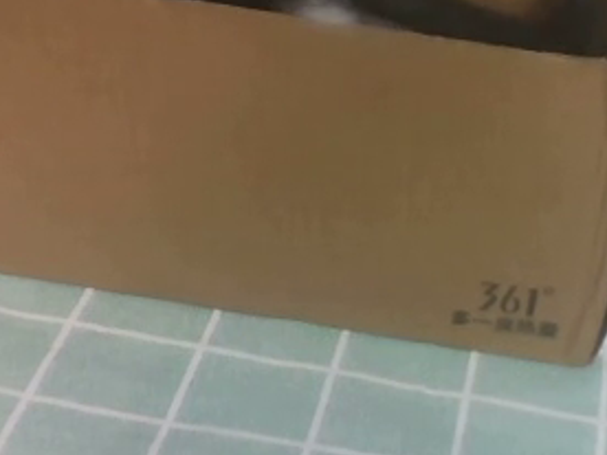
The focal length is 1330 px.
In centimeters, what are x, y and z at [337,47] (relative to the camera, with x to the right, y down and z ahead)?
(1.1, -5.5, 41.6)

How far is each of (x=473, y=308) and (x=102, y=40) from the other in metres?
0.16

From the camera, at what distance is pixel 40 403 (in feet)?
1.51

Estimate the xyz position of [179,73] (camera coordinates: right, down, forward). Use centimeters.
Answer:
(-3.9, -4.9, 43.6)

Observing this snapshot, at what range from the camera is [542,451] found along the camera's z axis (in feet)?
1.47

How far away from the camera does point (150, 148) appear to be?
45.8 cm

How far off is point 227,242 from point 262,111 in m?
0.06

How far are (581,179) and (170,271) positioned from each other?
157 millimetres

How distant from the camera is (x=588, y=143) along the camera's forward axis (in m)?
0.42

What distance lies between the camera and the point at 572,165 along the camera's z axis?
0.42 metres

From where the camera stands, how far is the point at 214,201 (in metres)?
0.47

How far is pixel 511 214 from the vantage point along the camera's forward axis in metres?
0.44

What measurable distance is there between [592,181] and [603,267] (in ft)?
0.12

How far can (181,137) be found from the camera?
45.2 centimetres
